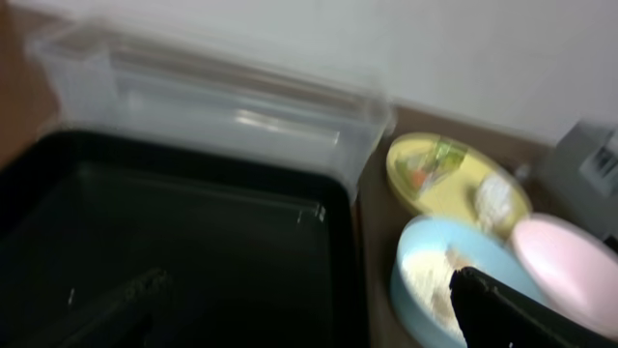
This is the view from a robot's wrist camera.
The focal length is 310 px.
After exchanging the two side halves of this picture, would the right half contain the part of the yellow plate located at column 447, row 199?
no

To tow the yellow plate located at column 447, row 199 toward the nearer side edge of the picture, do you pull it left?
no

